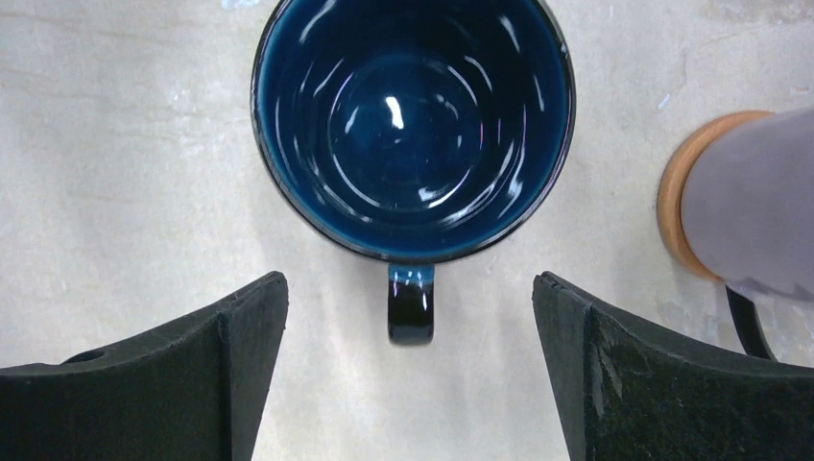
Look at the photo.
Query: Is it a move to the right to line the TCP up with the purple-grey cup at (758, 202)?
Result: yes
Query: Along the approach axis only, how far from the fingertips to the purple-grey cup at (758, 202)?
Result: about 0.031 meters
